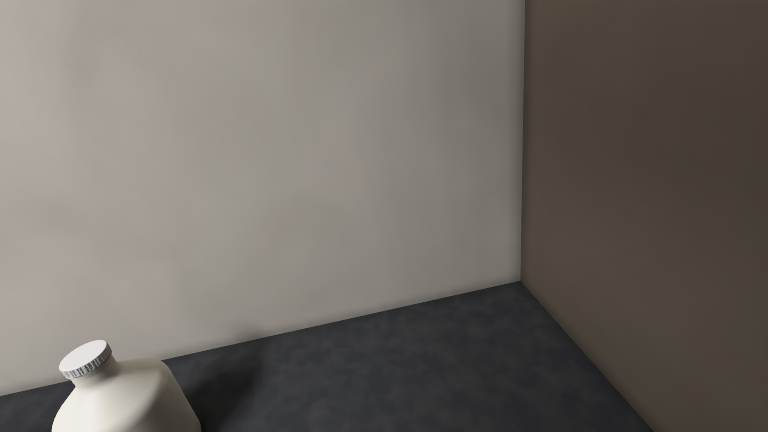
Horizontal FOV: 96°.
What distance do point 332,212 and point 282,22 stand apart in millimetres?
411

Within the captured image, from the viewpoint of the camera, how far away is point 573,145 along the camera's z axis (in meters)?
0.662

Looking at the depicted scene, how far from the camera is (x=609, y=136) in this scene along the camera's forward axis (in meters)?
0.568

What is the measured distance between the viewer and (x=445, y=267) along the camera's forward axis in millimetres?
961

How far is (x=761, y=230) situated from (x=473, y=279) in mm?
653

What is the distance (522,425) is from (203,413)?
0.670 m

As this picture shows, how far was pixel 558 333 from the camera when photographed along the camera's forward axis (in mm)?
824

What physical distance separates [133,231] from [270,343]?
432 millimetres

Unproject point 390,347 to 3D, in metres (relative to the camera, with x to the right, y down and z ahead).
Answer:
(0.016, 0.326, 0.863)

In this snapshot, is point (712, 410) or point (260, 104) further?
point (260, 104)

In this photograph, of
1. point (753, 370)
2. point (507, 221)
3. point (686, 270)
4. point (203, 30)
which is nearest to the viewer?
point (753, 370)

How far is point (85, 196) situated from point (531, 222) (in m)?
1.025

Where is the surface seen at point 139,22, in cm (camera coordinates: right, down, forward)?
(-45.0, -35.6, 64.1)

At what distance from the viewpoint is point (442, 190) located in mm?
867

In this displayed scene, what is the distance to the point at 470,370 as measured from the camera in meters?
0.769

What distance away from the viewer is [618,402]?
2.154 feet

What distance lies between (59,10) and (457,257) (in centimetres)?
97.1

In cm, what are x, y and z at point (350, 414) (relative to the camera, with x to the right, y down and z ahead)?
(-6.9, 40.8, 71.7)

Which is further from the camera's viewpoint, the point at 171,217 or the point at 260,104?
the point at 171,217

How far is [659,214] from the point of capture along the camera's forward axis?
19.83 inches

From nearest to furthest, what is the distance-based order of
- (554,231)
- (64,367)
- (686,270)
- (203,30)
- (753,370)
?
(753,370), (686,270), (64,367), (203,30), (554,231)

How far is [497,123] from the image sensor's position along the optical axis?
81.9 centimetres

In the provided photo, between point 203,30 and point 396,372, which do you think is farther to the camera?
point 396,372
